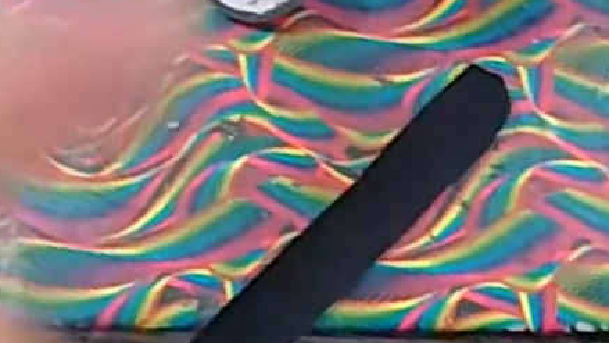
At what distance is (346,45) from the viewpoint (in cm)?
33.9

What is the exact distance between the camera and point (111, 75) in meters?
0.34

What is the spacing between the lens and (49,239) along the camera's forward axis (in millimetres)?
327

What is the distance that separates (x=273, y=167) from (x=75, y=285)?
3.11 inches

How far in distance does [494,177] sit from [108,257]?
0.14 metres

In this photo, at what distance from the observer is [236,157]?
0.33 meters

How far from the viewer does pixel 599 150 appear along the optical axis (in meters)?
0.32

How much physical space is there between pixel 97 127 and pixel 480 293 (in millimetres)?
146

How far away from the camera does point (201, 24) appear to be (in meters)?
0.34

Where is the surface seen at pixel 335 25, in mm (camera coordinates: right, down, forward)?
(11, -53, 341)

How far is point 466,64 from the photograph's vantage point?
1.096ft

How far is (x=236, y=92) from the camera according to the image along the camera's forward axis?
0.34m

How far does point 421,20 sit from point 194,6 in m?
0.08

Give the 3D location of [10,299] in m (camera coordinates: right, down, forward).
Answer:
(-0.101, 0.044, 0.325)

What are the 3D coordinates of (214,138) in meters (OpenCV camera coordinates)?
(-0.032, -0.012, 0.333)

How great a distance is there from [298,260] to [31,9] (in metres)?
0.14

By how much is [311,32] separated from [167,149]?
0.219 ft

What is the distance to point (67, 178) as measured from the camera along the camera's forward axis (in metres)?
0.33
